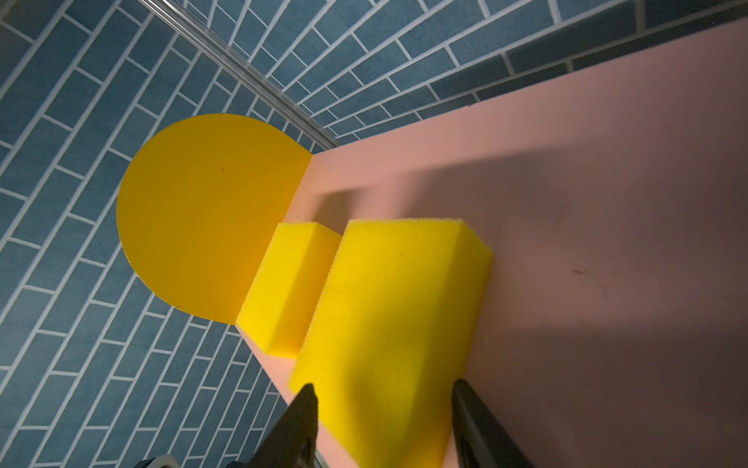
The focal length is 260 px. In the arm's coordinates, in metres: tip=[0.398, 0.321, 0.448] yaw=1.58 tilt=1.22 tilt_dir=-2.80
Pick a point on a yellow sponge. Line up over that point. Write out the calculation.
Yellow sponge: at (383, 355)
Going straight down, the gripper lands at: (377, 396)
Offset right in the picture ~ 0.005 m
Offset up in the picture ~ 0.012 m
Picture right, in the arm's axes = (cos(yaw), sin(yaw)) = (cos(1.58), sin(1.58)) = (-0.009, 1.000)
Picture up, in the arm's axes = (-sin(yaw), cos(yaw)) = (-1.000, -0.009)
Move = offset right * picture right + offset up * picture up = 0.005 * (-0.009, 1.000) + 0.012 * (-1.000, -0.009) = (-0.012, 0.005) m
New position = tip + move = (0.398, 0.321) + (-0.012, 0.005) = (0.386, 0.326) m
Length of the move = sqrt((-0.012)**2 + 0.005**2) = 0.013 m
Lined up before the move (within 0.02 m)? 0.013 < 0.02, so yes
